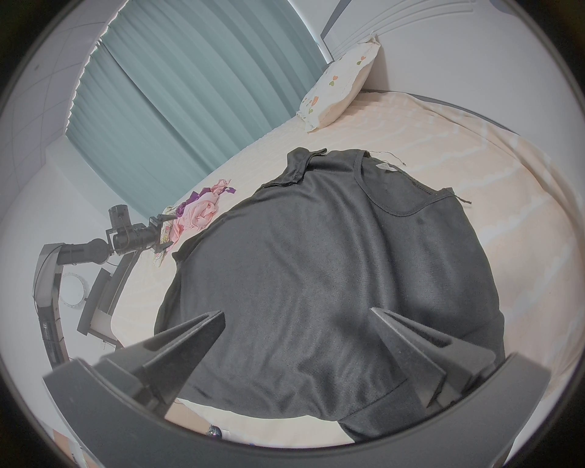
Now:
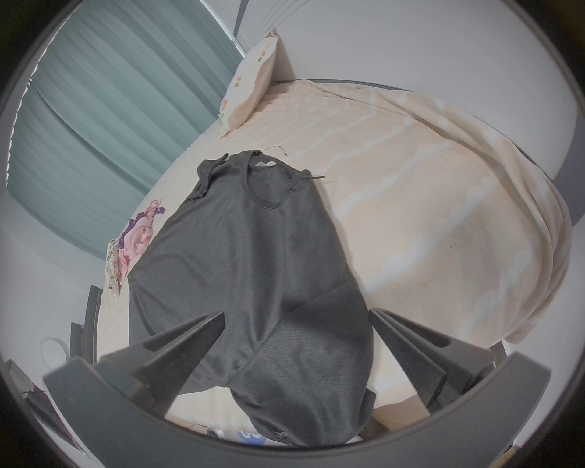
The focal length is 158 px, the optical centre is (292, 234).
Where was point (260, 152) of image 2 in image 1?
[369, 154]
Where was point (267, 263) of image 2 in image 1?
[403, 277]
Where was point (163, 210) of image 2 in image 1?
[233, 190]
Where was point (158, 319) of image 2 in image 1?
[212, 303]
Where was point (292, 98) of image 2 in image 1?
[390, 109]
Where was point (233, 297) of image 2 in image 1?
[348, 308]
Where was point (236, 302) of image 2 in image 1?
[353, 316]
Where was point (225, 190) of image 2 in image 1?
[329, 184]
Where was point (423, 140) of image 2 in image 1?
[531, 188]
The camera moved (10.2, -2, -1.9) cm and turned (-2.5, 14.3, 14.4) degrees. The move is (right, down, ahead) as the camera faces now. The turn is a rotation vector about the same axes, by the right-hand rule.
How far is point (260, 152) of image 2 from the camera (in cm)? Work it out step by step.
Same point in image 1: (369, 154)
Lens distortion: too large to triangulate
Depth ≈ 30.6 cm
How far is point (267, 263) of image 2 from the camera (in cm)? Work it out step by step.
Same point in image 1: (403, 277)
Lens distortion: too large to triangulate
Depth ≈ 17.0 cm
